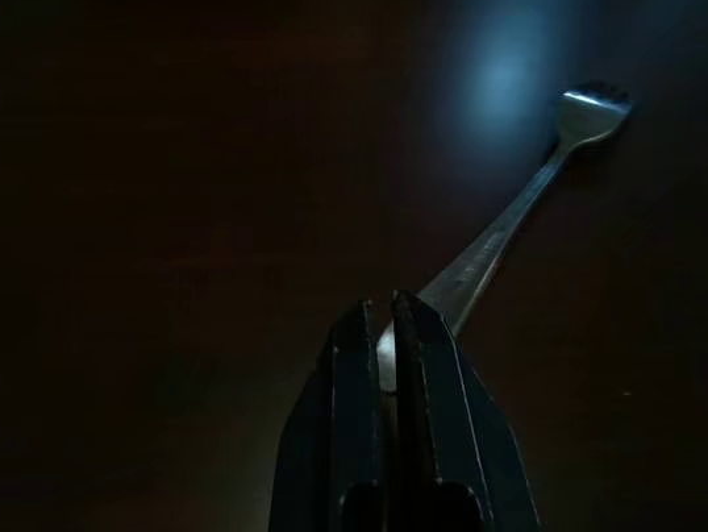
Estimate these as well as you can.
depth of pixel <613, 393>
A. 293 millimetres
B. 644 millimetres
C. 133 millimetres

C. 133 millimetres

Need the farther of pixel <332, 486> and pixel <578, 131> from the camera.
A. pixel <332, 486>
B. pixel <578, 131>

B. pixel <578, 131>

Farther one, pixel <462, 476> or pixel <550, 30>?
A. pixel <462, 476>
B. pixel <550, 30>

B. pixel <550, 30>

Determine whether pixel <648, 133> or pixel <309, 239> is closer to the camera.
A. pixel <309, 239>
B. pixel <648, 133>

A. pixel <309, 239>

What distance separates pixel <613, 393> from pixel <550, 30>?
A. 176 millimetres
B. 119 millimetres

A. 176 millimetres

Tell me the distance between pixel <648, 133> and pixel <462, 476>.
A. 81 millimetres
B. 177 millimetres

B. 177 millimetres

